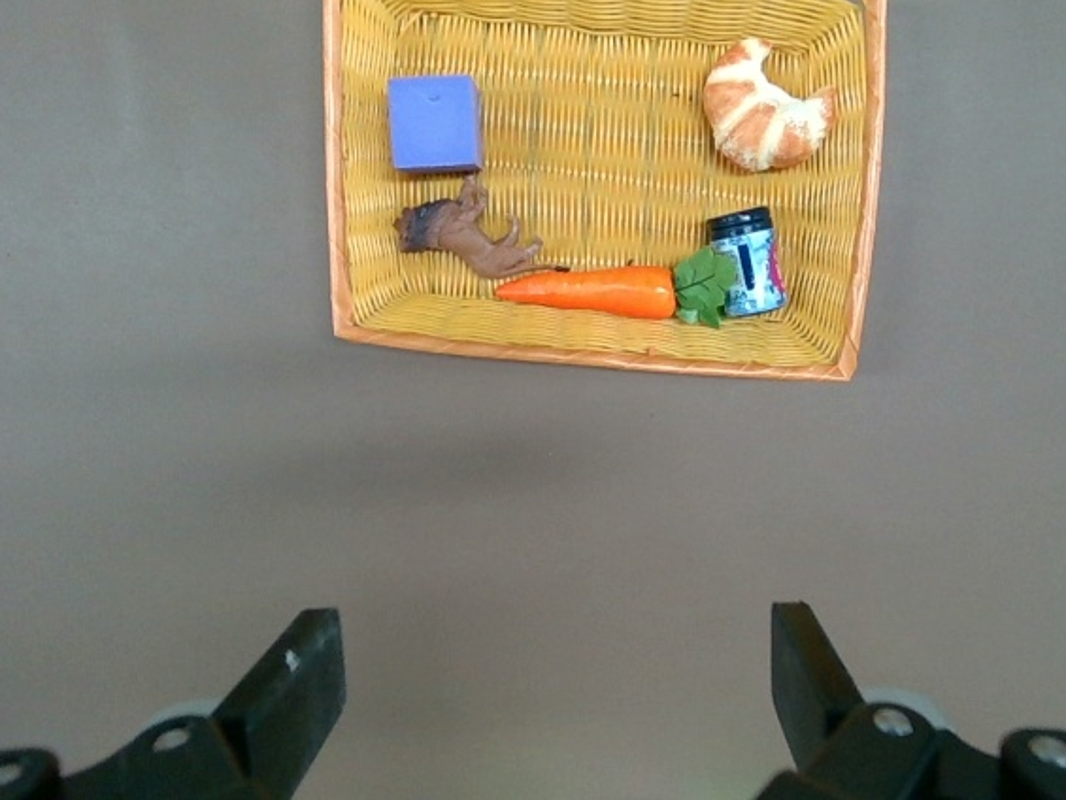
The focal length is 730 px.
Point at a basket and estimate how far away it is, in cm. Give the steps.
Position in the image: (589, 50)
Edges: (326, 139), (878, 180)
Apparent size = sqrt((878 - 326)^2 + (180 - 139)^2) = 554 px
Actual size ≈ 39.6 cm
Distance from the camera = focal length * actual size / apparent size = 730 * 39.6 / 554 = 52.2 cm
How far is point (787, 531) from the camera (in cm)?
62.5
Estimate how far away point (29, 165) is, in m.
0.584
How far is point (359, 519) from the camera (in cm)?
62.2
